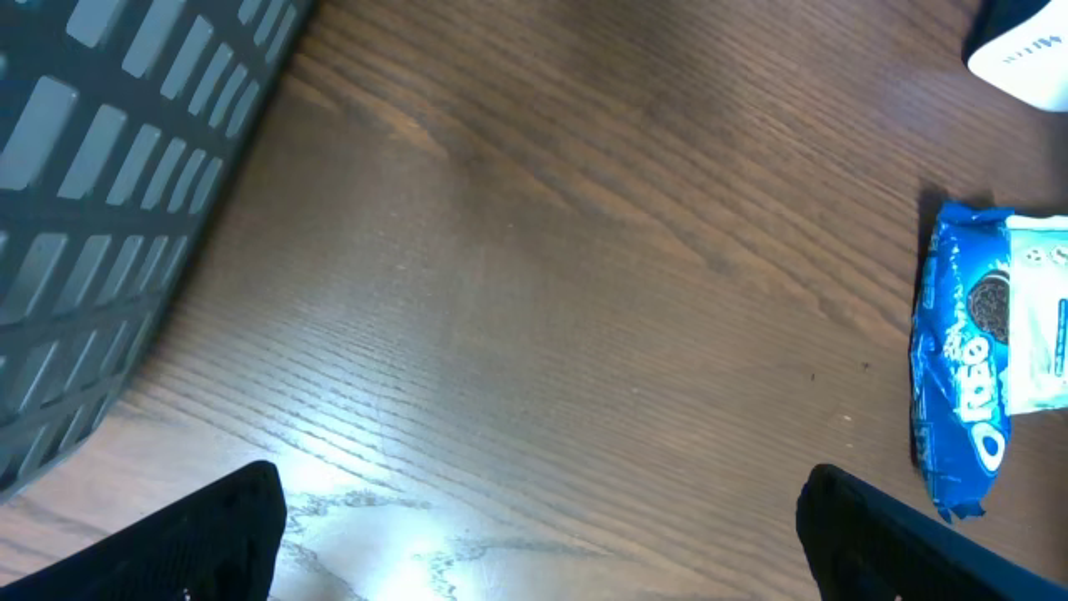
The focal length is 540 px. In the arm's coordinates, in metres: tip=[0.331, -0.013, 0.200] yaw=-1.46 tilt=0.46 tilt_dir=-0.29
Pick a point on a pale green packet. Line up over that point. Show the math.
Pale green packet: at (1037, 234)
Going straight down, the gripper lands at: (463, 351)
Error right in the image ≈ 0.362 m
Error up in the image ≈ 0.072 m
Image right, in the arm's axes = (cos(yaw), sin(yaw)) = (cos(-1.46), sin(-1.46)) = (0.111, -0.994)
Image up, in the arm's axes = (-sin(yaw), cos(yaw)) = (0.994, 0.111)
Move = error right × image right + error up × image up = 0.362 × (0.111, -0.994) + 0.072 × (0.994, 0.111) = (0.112, -0.352) m
New position = tip + move = (0.331, -0.013) + (0.112, -0.352) = (0.443, -0.365) m
Distance to move = √(0.112² + (-0.352)²) = 0.369 m
Already lined up (within 0.02 m)? 0.369 ≥ 0.02, so no
